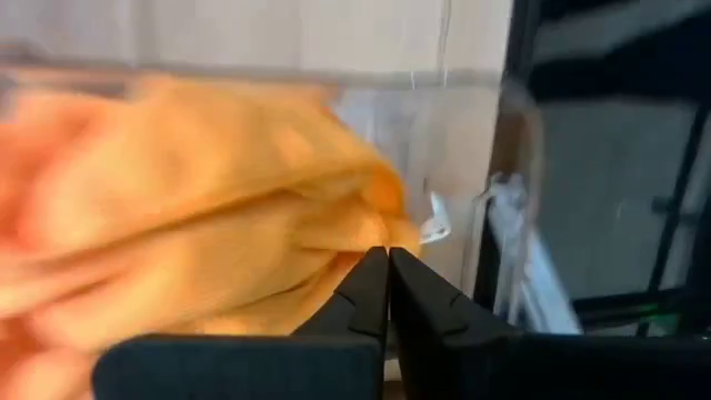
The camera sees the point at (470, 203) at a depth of 27.1 centimeters.
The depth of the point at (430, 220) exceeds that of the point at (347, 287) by 18.9 centimeters.
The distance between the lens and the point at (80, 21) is 18.2 centimeters.
